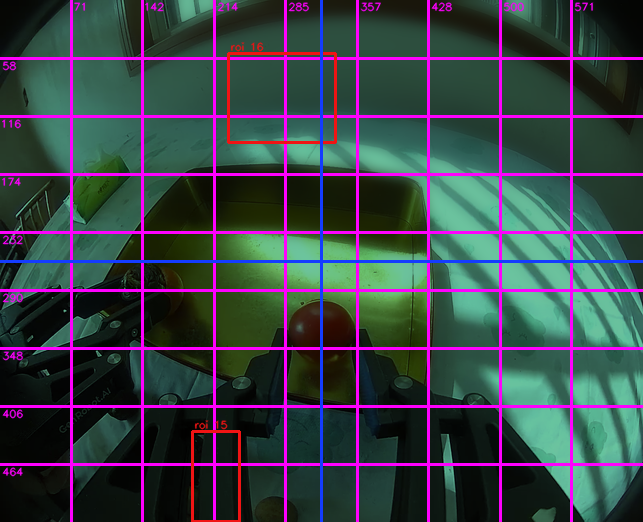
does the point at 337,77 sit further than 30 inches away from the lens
no
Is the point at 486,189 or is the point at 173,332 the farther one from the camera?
the point at 486,189
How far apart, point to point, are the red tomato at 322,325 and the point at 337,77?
22 inches
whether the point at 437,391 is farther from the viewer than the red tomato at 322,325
yes
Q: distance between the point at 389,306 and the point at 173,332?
7 inches
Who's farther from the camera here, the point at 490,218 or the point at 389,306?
the point at 490,218
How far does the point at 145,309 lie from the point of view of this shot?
5 inches
